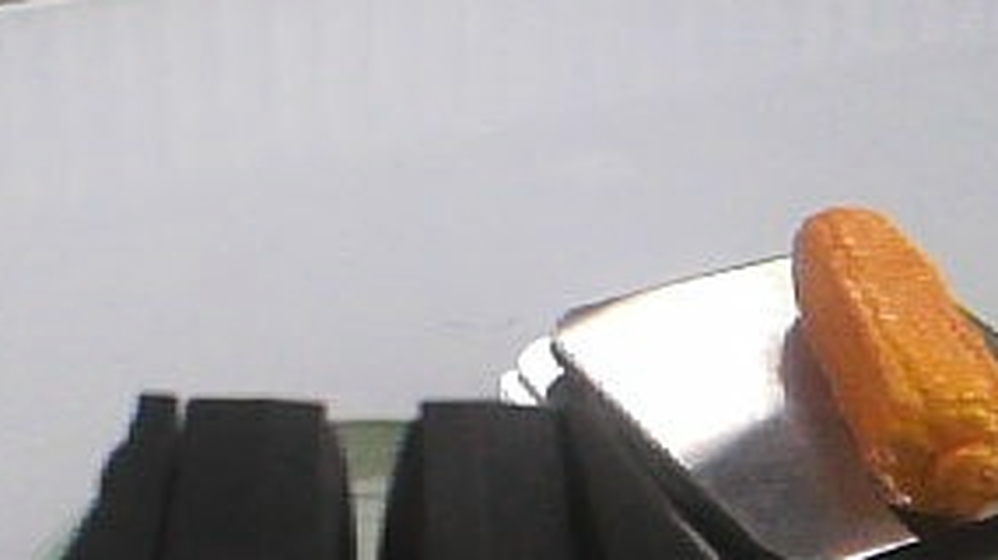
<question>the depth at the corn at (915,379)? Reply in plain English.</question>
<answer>The distance between the lens and the corn at (915,379) is 46.8 cm.</answer>
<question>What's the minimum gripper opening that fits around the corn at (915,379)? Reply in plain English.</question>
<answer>A grasp on the corn at (915,379) requires a jaw opening of about 4.3 cm.</answer>
